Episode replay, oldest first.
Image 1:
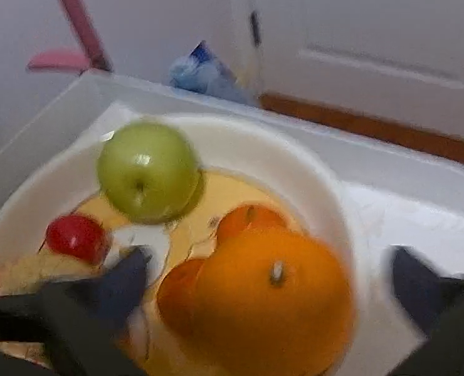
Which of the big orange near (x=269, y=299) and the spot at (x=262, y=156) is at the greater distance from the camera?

The spot at (x=262, y=156)

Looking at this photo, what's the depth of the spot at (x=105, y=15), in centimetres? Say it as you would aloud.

Ninety centimetres

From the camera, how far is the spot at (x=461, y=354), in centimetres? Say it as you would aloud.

Seven centimetres

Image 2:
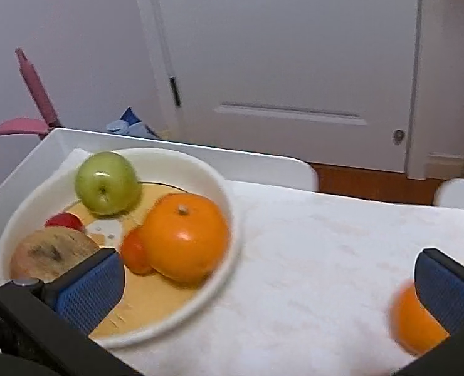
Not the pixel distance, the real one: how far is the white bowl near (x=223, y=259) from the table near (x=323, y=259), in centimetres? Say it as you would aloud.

Eight centimetres

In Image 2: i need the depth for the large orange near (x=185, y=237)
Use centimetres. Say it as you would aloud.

Twenty-nine centimetres

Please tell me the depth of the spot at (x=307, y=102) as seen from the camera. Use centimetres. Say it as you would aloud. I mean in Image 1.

One hundred forty-five centimetres

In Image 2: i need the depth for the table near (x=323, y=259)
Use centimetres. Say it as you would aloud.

Thirty-four centimetres

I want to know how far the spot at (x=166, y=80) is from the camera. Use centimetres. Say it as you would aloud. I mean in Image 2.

One hundred fifty centimetres

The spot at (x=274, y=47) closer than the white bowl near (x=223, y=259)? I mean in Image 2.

No

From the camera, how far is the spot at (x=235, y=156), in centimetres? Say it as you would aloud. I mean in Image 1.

Twenty-six centimetres

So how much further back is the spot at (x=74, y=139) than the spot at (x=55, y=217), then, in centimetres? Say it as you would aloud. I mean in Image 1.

Seven centimetres

